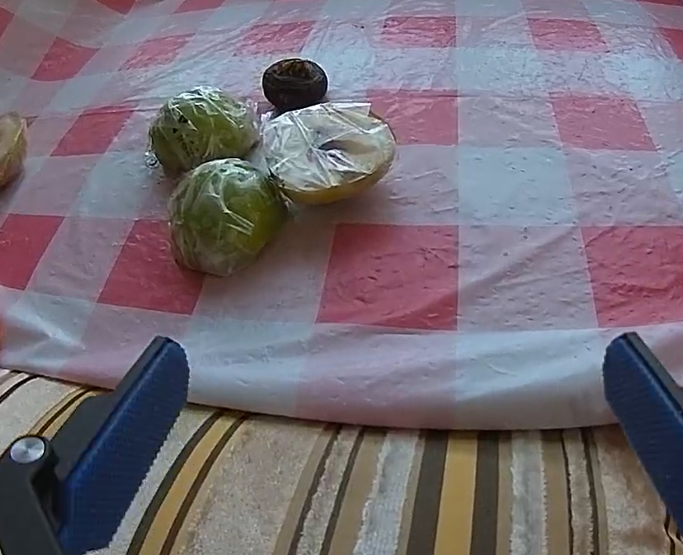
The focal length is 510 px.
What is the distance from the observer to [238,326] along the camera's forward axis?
21.5cm

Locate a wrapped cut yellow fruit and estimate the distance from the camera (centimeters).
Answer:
(330,151), 23.1 centimeters

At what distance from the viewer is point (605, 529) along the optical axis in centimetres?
13.9

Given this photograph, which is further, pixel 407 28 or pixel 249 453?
pixel 407 28

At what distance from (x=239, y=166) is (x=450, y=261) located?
106mm

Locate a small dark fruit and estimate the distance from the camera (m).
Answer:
[294, 82], 0.292 m

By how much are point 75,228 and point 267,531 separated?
8.33 inches

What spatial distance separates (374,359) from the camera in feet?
0.64

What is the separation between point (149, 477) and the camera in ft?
0.52

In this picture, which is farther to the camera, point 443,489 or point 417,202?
point 417,202

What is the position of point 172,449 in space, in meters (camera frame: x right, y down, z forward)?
(-0.061, 0.063, 0.171)

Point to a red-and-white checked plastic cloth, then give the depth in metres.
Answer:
(482,185), 0.242 metres

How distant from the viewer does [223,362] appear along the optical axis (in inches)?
8.02

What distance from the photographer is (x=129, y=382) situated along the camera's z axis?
96 mm

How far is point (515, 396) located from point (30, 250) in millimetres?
272

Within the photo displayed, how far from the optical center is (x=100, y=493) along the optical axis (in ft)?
0.24

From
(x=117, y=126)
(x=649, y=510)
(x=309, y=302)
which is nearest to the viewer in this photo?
(x=649, y=510)

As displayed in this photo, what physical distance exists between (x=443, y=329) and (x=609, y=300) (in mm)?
71

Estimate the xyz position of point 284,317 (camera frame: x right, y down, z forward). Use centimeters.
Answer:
(-2.4, 1.7, 21.6)

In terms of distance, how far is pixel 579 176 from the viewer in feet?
0.77
